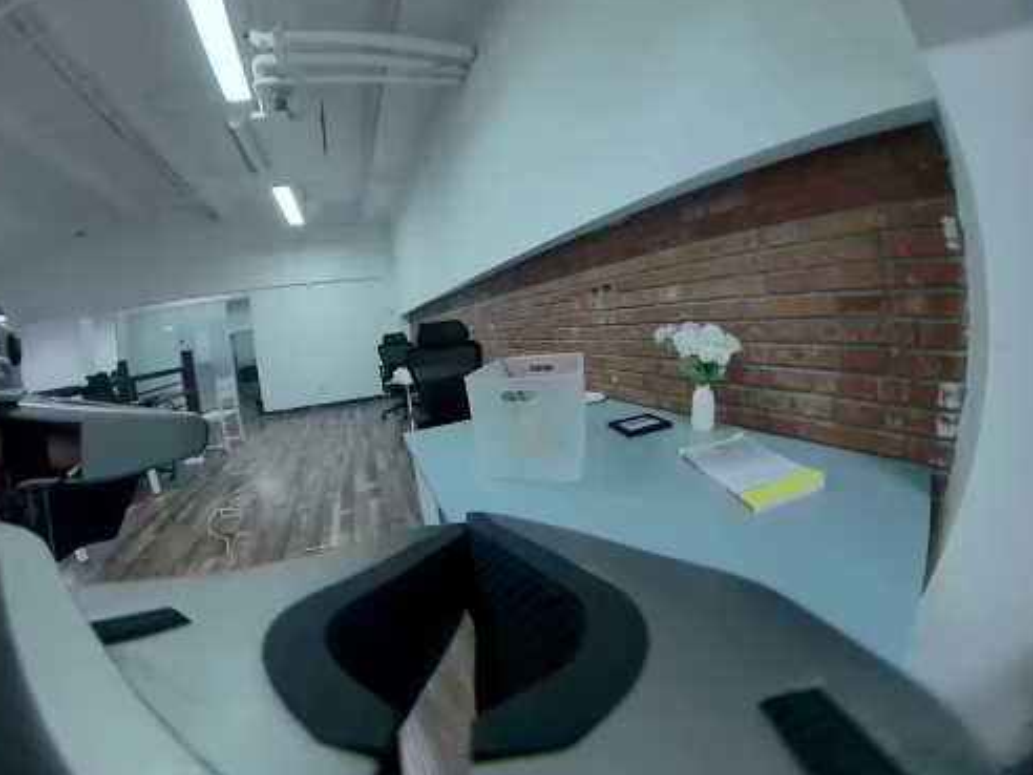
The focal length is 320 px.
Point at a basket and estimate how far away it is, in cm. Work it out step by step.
Pixel: (532, 419)
Endpoints: (471, 417), (584, 417)
Size in the image = 584 - 471 = 113 px
Real size: about 23.3 cm
Depth = focal length * real size / size in the image = 320 * 23.3 / 113 = 66.0 cm
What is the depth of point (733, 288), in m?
0.689
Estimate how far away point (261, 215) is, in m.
4.283
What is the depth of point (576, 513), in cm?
49.6
